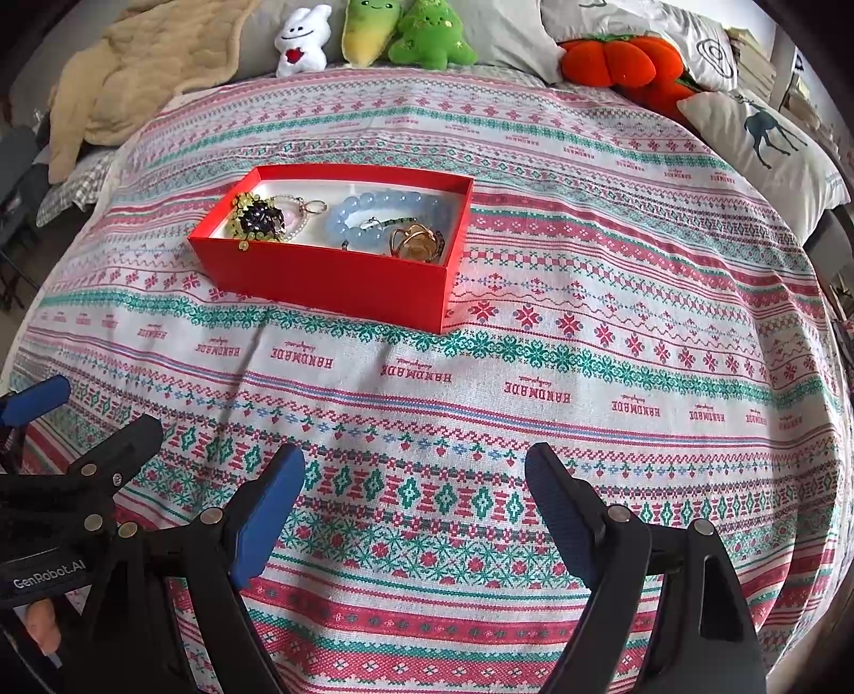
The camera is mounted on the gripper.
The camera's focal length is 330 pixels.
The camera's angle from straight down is 27 degrees.
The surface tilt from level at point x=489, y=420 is 0 degrees.
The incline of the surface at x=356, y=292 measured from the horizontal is 84 degrees.
